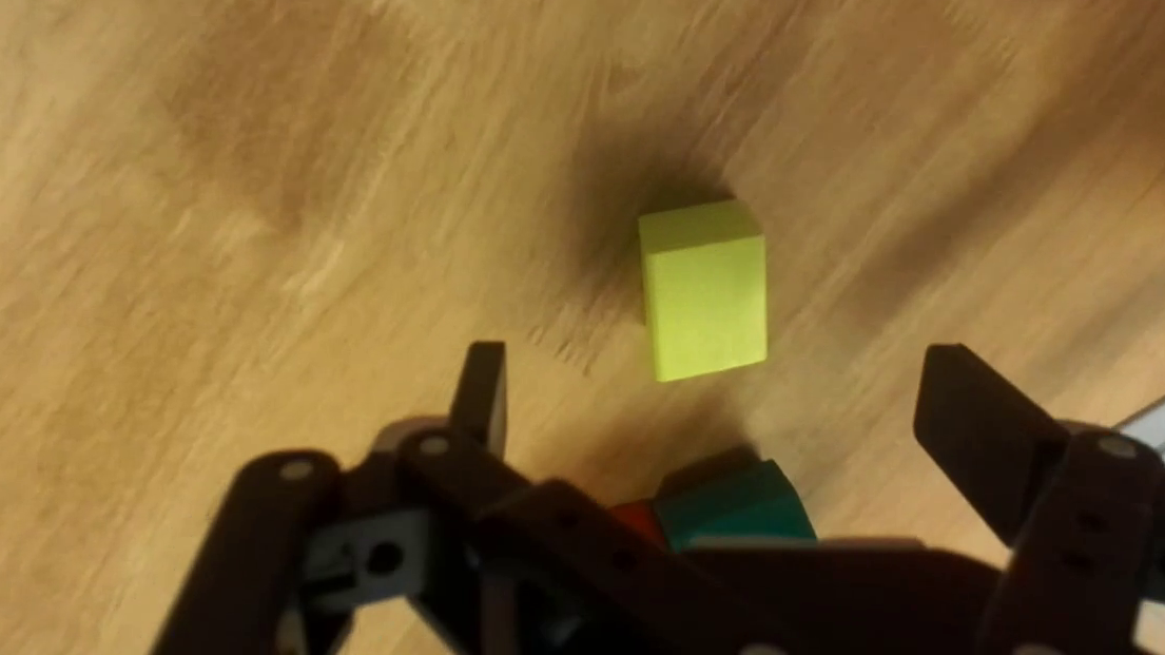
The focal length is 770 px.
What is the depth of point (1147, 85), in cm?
21.5
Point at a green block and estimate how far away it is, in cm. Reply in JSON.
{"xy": [701, 239], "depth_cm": 18.0}
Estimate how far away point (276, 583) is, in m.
0.086
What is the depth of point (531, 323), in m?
0.207
